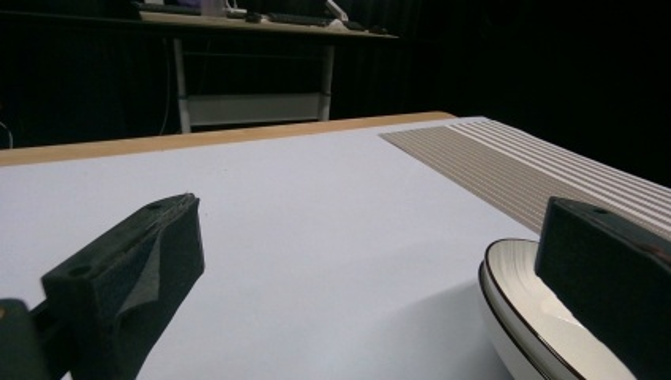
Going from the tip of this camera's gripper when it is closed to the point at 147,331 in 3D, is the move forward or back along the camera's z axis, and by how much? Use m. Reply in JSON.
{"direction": "back", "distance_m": 0.045}

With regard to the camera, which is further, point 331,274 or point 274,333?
point 331,274

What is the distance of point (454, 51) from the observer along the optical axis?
1.23m

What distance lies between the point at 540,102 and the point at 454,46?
446 millimetres

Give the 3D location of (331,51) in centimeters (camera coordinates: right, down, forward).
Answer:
(-2.2, -72.5, 179.0)

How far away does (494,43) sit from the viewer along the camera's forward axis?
1055 millimetres

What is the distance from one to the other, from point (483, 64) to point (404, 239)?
1.00m

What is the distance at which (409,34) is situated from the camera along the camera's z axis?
1.37 metres

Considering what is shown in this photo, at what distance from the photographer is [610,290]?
0.07m

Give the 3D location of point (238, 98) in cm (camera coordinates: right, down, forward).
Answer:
(-48.2, -45.2, 169.4)

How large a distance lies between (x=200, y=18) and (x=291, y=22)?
32.4 centimetres

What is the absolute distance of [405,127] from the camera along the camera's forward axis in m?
0.59

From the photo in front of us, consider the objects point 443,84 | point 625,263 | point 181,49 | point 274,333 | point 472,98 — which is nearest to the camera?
point 625,263

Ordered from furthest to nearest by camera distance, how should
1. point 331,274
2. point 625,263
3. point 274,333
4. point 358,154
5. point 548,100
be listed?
point 548,100, point 358,154, point 331,274, point 274,333, point 625,263

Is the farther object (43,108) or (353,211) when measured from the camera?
(43,108)

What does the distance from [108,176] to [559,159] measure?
1.999 ft

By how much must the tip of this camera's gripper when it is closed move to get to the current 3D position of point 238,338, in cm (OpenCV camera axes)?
(-6.9, 8.2, 9.4)

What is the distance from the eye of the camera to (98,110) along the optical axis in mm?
1408

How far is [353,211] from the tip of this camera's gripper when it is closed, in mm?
233

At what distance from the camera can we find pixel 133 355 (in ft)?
0.21

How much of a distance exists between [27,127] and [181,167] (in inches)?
60.07

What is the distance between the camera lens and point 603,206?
1.336 ft

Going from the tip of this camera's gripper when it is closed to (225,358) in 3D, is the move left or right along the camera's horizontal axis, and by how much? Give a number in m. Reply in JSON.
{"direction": "left", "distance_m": 0.073}

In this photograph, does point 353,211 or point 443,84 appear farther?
point 443,84

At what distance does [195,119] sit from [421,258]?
1596mm

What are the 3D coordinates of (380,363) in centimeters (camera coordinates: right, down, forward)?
(2.7, 10.3, 20.3)

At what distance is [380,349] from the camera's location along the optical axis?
21.2cm
